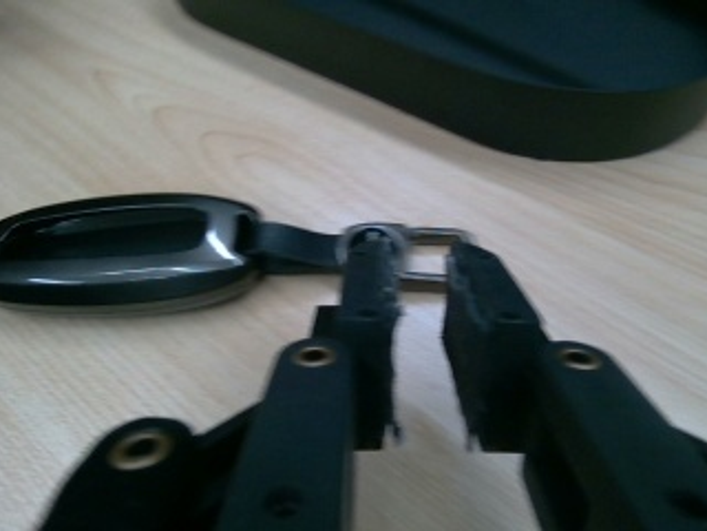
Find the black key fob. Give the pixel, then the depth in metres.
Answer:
(111,253), 0.140 metres

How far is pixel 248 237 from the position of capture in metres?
0.144

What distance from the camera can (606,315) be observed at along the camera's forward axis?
0.448 feet

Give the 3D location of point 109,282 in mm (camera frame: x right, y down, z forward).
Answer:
(-67, 5, 136)

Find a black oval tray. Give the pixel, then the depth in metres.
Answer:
(531,109), 0.160 metres

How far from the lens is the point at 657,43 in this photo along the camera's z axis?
21.1cm

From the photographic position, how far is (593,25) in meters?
0.222

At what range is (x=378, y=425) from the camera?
0.257 feet

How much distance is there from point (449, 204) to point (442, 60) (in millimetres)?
50

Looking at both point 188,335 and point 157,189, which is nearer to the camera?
point 188,335

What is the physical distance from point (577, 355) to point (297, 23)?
180mm

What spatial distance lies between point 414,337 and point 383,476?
39 mm

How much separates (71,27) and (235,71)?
10.2 cm

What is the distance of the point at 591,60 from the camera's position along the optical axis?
20.6cm

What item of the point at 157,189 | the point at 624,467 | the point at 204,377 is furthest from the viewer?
the point at 157,189

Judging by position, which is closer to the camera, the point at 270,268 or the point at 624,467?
the point at 624,467

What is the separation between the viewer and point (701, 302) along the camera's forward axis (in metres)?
0.136

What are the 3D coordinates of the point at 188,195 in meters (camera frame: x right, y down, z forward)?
(-0.049, -0.021, 0.148)

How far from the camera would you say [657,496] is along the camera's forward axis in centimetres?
4.6

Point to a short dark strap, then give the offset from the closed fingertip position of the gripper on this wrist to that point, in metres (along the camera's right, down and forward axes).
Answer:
(292, 244), offset (-0.033, -0.013, 0.036)
